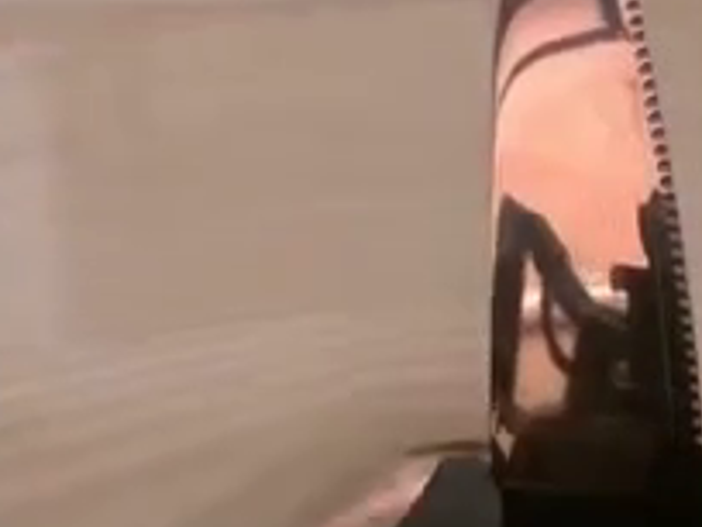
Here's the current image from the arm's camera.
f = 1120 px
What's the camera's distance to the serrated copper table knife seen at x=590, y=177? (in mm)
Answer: It's roughly 94mm from the lens.
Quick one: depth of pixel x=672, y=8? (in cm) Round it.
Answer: About 17cm.
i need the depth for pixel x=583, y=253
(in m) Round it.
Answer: About 0.09m.
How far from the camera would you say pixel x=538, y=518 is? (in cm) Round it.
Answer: Around 9cm.
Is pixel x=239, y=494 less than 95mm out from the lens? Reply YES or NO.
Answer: NO.
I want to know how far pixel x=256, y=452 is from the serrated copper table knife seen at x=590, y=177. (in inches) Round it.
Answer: Looks like 3in.
